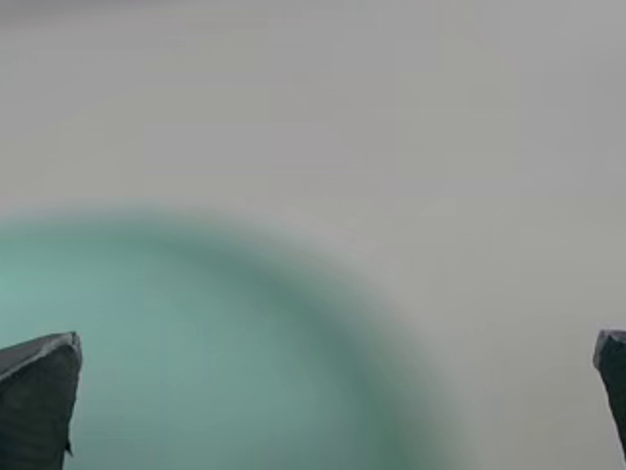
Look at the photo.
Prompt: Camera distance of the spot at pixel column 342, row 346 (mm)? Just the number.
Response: 196

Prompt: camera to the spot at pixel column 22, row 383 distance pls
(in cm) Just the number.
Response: 8.1

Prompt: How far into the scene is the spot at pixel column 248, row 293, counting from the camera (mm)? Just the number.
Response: 215

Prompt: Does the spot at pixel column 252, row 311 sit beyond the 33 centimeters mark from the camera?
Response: Nope.

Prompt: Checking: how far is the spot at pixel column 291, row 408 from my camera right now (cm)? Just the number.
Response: 18.0

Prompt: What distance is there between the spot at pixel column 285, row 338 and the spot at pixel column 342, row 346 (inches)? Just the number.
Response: 0.6

